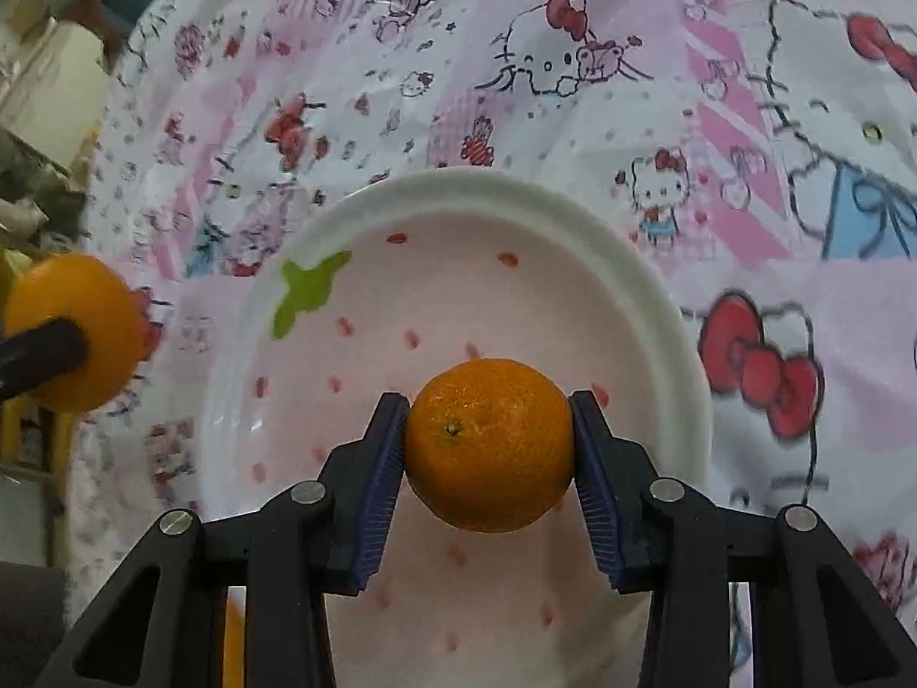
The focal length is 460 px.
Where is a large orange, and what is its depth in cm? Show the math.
Position in the image: (487, 426)
Opposite edges: (405, 445), (573, 445)
Span in pixels = 573 - 405 = 168 px
Physical span ~ 3.9 cm
Distance from the camera = focal length * physical span / span in pixels = 460 * 3.9 / 168 = 10.7 cm
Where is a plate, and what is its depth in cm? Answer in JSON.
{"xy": [428, 271], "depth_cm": 18.0}
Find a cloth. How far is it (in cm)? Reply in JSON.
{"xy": [803, 51], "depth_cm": 14.6}
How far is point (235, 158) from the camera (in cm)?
26.1
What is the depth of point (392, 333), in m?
0.18
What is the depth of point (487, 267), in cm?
16.9
